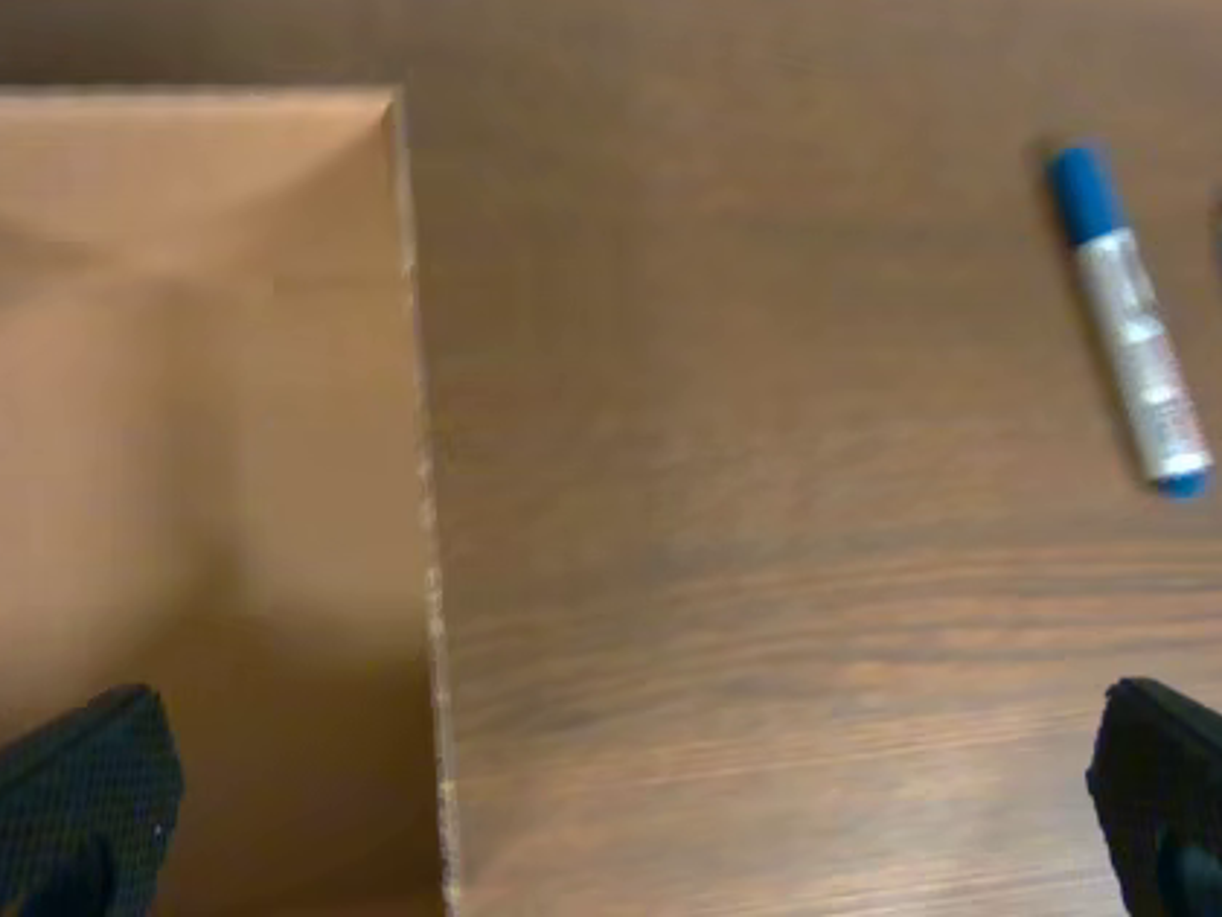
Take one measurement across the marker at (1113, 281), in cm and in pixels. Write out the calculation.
Physical span: about 13.9 cm
Endpoints: (1068, 150), (1189, 496)
Span in the image = sqrt((1189 - 1068)^2 + (496 - 150)^2) = 367 px
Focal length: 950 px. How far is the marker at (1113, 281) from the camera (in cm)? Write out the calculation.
Distance from the camera = focal length * physical span / span in the image = 950 * 13.9 / 367 = 36.0 cm
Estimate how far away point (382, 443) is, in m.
0.295
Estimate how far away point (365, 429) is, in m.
0.295
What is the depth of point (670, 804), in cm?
28.5
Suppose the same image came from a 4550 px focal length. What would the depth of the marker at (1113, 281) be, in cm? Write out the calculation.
Distance from the camera = focal length * physical span / span in the image = 4550 * 13.9 / 367 = 172.3 cm
